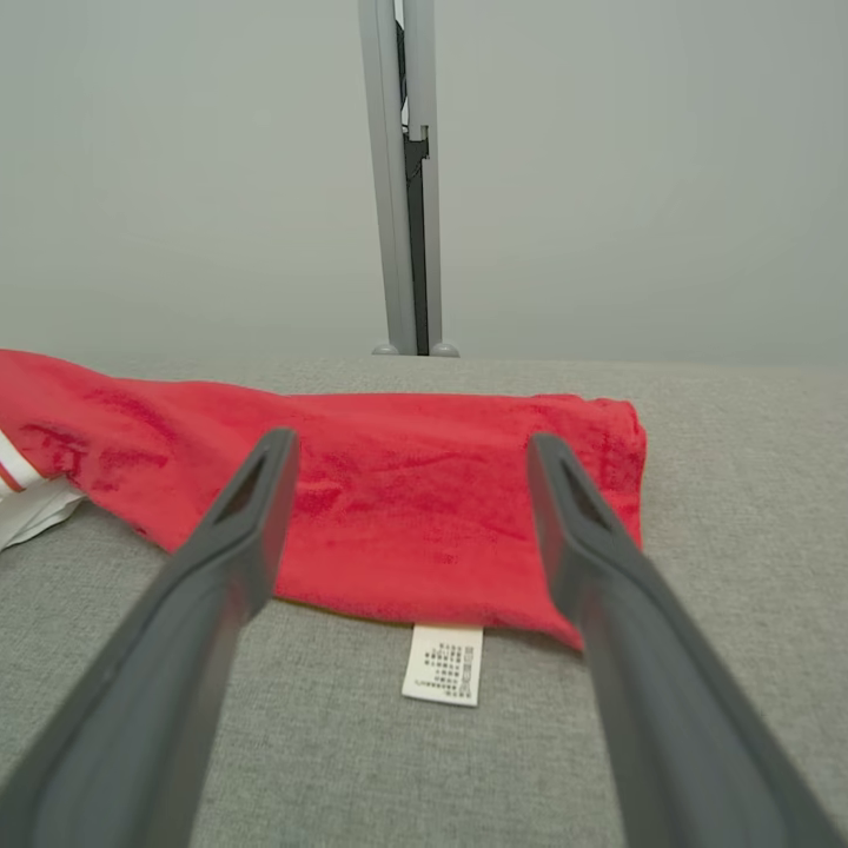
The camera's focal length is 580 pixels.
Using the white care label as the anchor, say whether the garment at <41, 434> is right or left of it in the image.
left
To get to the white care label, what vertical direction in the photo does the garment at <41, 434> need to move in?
down
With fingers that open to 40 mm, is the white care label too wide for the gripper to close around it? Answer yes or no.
No.
